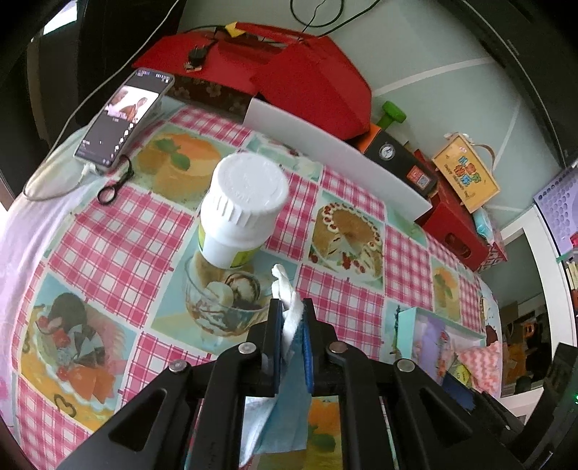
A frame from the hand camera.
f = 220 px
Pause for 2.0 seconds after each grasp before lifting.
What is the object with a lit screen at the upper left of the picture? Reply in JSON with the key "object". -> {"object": "phone"}
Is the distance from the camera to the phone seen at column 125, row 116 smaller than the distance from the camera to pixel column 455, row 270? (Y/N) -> Y.
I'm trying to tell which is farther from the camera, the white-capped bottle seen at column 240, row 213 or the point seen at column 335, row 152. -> The point seen at column 335, row 152, it's more distant.
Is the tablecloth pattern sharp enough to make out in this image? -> Yes, the pink checks and printed pictures on the cloth can be made out clearly.
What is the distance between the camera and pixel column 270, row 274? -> I'd say 21.8cm.
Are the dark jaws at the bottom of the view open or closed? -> Mostly closed, with a narrow gap
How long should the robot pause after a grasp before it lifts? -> It should pause for 2.0 seconds.
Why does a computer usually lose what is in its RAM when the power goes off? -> Ordinary RAM is volatile, so it needs constant power to hold its data.
